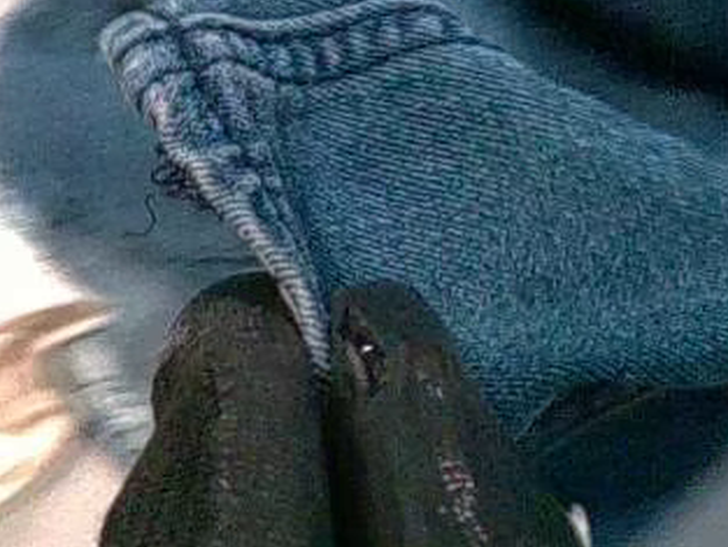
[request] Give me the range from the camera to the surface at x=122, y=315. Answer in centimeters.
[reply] Around 20.9 centimeters.
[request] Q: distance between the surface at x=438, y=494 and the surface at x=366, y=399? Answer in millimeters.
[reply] About 11 millimeters.
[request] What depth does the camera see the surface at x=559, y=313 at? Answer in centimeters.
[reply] 11.7 centimeters.
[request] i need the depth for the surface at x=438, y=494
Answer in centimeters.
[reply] Estimated at 6.4 centimeters.
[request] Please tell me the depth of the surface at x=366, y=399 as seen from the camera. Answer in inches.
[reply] Somewhere near 2.9 inches.
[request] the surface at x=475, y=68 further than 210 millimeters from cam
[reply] no
